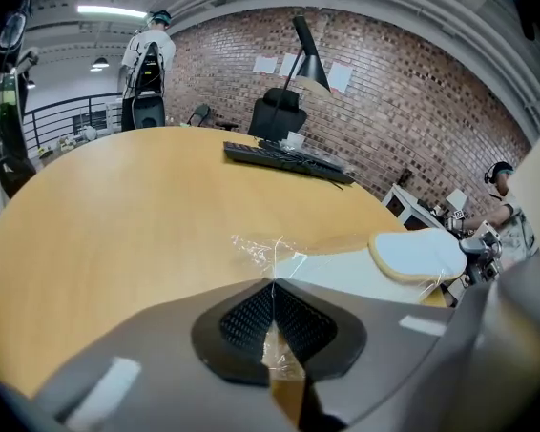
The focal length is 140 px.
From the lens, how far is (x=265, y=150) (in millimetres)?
369

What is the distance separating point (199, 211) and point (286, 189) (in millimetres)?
174

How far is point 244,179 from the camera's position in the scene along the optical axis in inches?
10.47

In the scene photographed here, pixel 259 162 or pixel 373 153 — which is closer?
pixel 259 162

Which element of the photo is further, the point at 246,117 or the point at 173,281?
the point at 246,117

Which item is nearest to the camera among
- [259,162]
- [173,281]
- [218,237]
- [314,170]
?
[173,281]

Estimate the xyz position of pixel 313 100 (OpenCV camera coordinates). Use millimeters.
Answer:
(467, -1243, 1249)

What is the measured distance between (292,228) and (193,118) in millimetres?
2812

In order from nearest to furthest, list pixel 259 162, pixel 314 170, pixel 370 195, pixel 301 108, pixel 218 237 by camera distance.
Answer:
pixel 218 237 < pixel 259 162 < pixel 314 170 < pixel 370 195 < pixel 301 108

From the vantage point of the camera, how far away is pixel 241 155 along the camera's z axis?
12.06 inches

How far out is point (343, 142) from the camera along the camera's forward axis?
1313mm

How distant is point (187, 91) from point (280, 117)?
7.405ft

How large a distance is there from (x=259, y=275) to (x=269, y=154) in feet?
0.987

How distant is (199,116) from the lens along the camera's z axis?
190.1 cm

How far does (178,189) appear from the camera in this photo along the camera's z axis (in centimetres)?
19.0

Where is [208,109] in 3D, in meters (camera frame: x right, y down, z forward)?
(-0.941, -1.615, 1.766)

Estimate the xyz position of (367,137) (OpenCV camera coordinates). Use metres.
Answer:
(0.998, -0.792, 1.177)

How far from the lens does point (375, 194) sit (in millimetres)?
1377

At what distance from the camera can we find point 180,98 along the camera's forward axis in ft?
6.706

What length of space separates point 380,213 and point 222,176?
43.6 cm

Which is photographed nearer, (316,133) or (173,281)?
(173,281)

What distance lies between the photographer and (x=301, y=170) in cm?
37.2

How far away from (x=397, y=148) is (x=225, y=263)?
178.2cm
